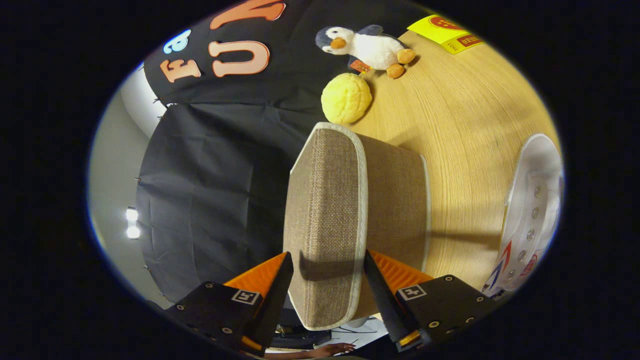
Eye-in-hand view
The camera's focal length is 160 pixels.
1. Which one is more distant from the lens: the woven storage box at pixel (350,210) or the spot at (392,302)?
The woven storage box at pixel (350,210) is more distant.
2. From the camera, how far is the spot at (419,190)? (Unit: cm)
Around 19.2 centimeters.
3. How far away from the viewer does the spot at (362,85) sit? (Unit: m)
Close to 0.321 meters.
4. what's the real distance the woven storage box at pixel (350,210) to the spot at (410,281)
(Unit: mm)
80 millimeters
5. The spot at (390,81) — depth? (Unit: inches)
Looks like 11.4 inches.
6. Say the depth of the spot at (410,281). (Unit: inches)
Estimated at 3.1 inches.
